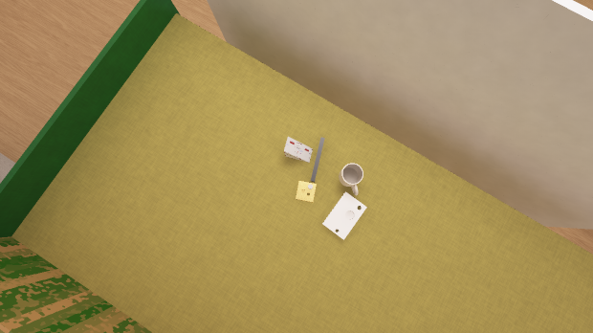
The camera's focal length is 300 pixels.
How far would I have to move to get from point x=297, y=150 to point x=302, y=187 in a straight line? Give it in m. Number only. 0.134
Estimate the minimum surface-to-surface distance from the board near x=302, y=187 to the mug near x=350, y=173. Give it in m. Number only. 0.085
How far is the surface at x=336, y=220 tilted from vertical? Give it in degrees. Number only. 90
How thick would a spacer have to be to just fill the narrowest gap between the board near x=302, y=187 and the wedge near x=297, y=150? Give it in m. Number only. 0.073
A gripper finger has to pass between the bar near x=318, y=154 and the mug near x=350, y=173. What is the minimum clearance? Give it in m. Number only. 0.082
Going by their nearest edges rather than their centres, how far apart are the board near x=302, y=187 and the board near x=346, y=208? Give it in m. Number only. 0.071
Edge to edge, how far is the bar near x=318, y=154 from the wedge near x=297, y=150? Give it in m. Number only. 0.019
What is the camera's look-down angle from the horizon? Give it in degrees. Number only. 81
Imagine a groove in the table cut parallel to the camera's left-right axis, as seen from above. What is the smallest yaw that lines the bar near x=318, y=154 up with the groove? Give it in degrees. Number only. 76
